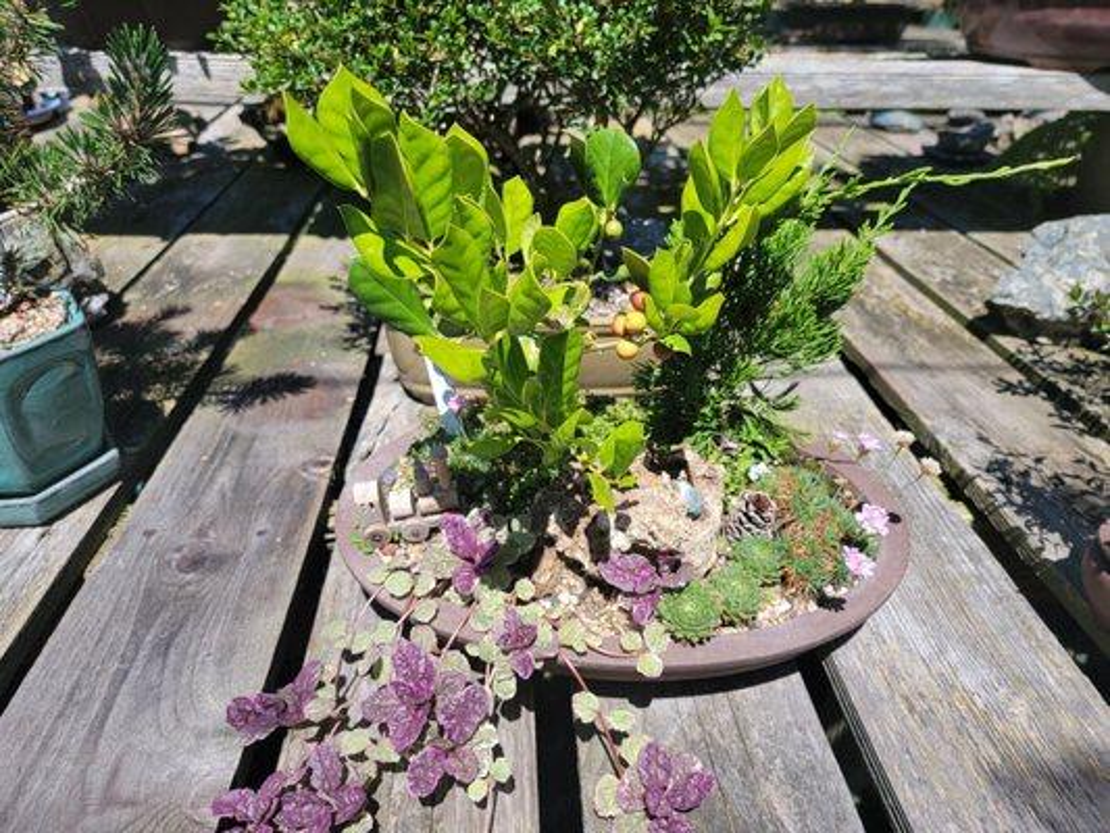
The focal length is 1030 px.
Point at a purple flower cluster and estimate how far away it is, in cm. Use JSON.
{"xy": [417, 713], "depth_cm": 50.0}
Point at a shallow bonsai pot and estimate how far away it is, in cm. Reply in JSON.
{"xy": [677, 654], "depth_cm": 52.4}
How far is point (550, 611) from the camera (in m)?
0.547
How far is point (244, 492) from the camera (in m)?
0.678
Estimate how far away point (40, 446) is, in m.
0.622
